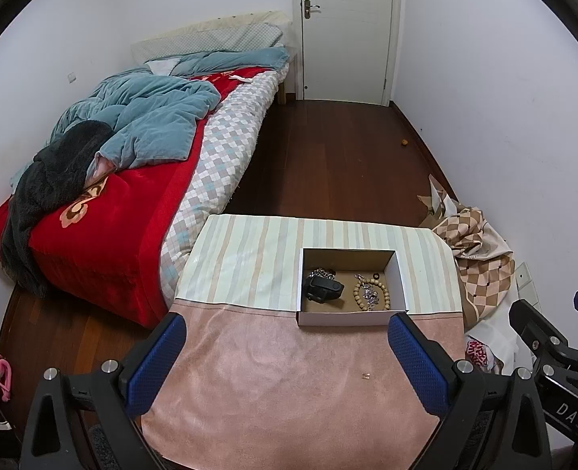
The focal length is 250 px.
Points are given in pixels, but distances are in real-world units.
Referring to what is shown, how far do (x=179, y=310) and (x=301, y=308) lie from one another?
0.764ft

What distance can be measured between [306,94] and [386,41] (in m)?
0.964

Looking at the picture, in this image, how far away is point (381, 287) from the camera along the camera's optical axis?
442 millimetres

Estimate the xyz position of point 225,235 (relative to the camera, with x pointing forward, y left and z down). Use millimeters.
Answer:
(539, 142, 0)

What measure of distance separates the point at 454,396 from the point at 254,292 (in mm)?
416

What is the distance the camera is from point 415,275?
18.11 inches

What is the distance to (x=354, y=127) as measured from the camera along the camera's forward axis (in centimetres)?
175.9

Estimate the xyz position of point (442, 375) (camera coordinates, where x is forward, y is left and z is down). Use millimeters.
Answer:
(61, -53, 47)

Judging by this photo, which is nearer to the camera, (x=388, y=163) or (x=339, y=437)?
(x=339, y=437)

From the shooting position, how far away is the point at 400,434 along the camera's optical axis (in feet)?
0.882

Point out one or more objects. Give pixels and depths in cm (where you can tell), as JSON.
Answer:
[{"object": "wooden bead bracelet", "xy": [372, 292]}, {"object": "open cardboard box", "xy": [350, 318], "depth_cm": 36.8}, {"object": "bed", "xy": [124, 163], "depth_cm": 65.3}, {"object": "silver chain", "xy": [321, 272]}]

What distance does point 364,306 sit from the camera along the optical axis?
41.8cm

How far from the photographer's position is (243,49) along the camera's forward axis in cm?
161.3

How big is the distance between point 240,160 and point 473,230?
857 millimetres

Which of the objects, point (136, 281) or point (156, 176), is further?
point (156, 176)

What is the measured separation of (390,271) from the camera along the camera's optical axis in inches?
17.10

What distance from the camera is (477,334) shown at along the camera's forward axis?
0.610 m

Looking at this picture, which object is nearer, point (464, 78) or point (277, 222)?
point (277, 222)
